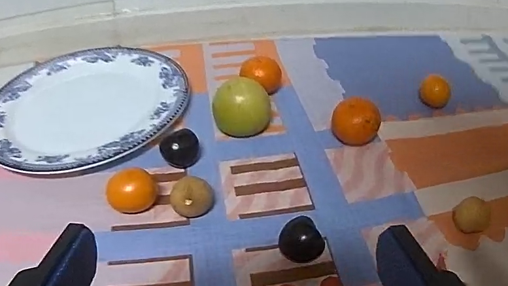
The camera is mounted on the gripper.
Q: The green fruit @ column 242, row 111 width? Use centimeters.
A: 4.7 cm
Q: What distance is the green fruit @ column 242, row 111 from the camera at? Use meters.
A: Roughly 0.319 m from the viewpoint.
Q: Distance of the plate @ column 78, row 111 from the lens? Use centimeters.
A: It's about 36.9 cm away.
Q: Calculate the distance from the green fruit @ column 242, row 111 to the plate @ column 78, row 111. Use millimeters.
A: About 165 mm.
